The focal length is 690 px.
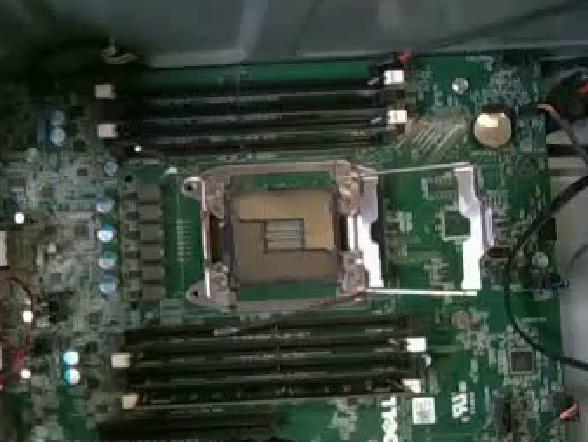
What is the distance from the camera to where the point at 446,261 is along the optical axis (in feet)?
1.223

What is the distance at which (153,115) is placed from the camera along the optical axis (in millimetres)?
350

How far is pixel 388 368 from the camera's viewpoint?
360 mm

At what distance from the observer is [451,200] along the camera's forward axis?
0.374 metres

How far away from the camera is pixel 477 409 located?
37.3 cm

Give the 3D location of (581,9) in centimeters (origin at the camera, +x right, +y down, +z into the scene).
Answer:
(12.1, -9.0, 30.6)

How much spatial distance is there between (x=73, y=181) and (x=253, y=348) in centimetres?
12.8

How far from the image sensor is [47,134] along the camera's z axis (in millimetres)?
347

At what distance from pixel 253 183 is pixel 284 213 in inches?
0.88

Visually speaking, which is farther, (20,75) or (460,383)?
(460,383)

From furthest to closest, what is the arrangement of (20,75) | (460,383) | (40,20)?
(460,383)
(20,75)
(40,20)

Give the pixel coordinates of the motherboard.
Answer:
(460, 209)

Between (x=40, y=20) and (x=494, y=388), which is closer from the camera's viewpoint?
(x=40, y=20)

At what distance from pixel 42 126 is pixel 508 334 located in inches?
10.53

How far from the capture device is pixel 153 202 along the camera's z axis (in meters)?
0.348

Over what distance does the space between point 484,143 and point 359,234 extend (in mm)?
82

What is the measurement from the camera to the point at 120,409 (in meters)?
0.350

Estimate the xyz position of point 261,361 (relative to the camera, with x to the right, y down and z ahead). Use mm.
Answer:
(-17, 72, 357)
